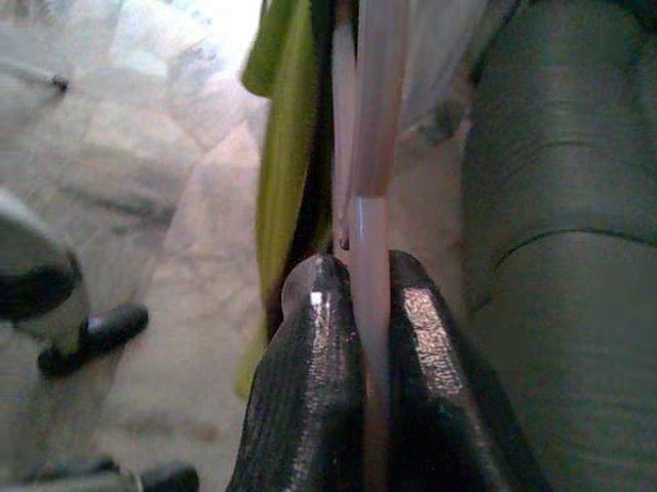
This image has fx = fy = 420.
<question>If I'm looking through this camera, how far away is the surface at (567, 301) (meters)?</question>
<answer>0.481 m</answer>
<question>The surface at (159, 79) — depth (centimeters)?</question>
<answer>108.4 cm</answer>
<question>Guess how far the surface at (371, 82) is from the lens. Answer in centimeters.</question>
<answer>6.3 cm</answer>
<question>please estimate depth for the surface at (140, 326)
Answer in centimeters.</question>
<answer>75.3 cm</answer>
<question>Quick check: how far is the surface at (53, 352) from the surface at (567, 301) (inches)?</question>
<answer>29.8 in</answer>
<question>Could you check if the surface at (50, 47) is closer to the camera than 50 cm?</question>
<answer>No</answer>
